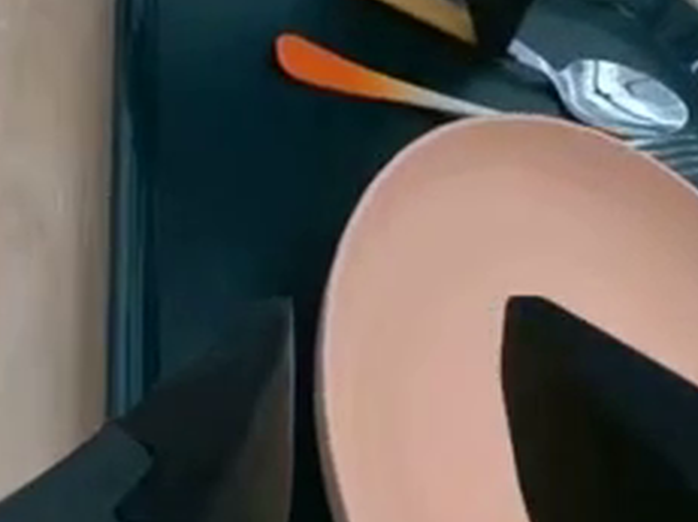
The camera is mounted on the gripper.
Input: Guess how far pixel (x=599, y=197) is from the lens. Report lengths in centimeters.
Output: 39.5 centimeters.
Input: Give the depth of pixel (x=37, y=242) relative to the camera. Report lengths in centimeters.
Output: 27.6 centimeters.
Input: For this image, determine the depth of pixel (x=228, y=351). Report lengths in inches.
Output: 3.6 inches.
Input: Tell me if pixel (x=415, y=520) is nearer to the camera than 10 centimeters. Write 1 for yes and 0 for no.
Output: 0
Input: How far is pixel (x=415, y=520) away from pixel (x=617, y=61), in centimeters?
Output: 28.7 centimeters.
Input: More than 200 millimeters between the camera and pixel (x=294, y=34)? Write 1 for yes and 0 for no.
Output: 1
